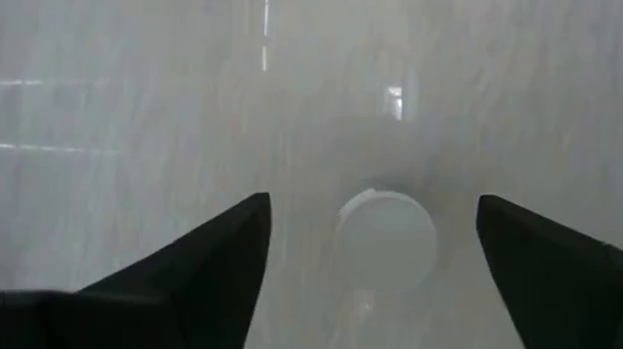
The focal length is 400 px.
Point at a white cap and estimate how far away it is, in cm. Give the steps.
Pixel: (386, 232)
Endpoints: (336, 236), (436, 244)
Span in pixels = √((436 − 336)² + (244 − 236)²) = 100 px
Physical span ≈ 2.4 cm
Depth = focal length × physical span ÷ span in pixels = 400 × 2.4 ÷ 100 = 9.6 cm
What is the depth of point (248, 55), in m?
0.160
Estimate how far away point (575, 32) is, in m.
0.155
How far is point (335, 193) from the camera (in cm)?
15.8
